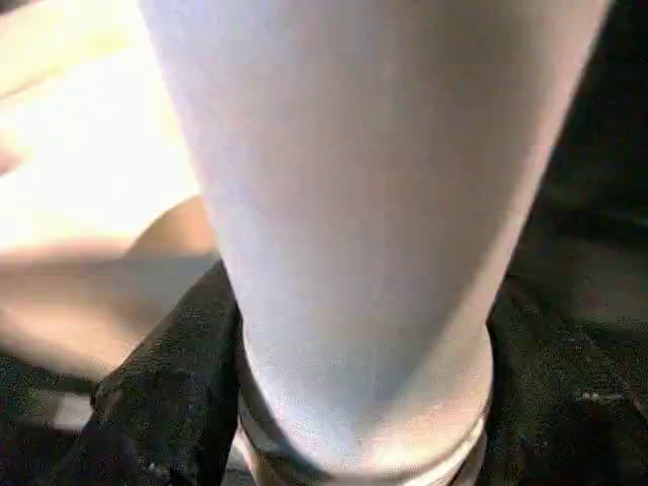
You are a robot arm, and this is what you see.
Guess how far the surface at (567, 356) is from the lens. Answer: The image puts the surface at (567, 356) at a depth of 7.1 centimeters.
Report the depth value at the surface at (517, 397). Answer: Relative to the camera, the surface at (517, 397) sits at a depth of 7.2 centimeters.
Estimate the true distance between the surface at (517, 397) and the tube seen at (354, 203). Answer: The surface at (517, 397) and the tube seen at (354, 203) sit about 5.1 centimeters from each other.
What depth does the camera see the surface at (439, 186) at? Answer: The depth of the surface at (439, 186) is 4.5 centimeters.
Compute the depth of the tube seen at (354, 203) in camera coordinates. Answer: The estimated depth of the tube seen at (354, 203) from the camera is 4.7 centimeters.
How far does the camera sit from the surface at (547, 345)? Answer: The surface at (547, 345) appears at a camera distance of 7.4 centimeters.
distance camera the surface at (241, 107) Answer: Looking through the camera, the surface at (241, 107) is about 4.4 centimeters away.
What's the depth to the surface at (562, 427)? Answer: The camera is separated from the surface at (562, 427) by 6.4 centimeters.
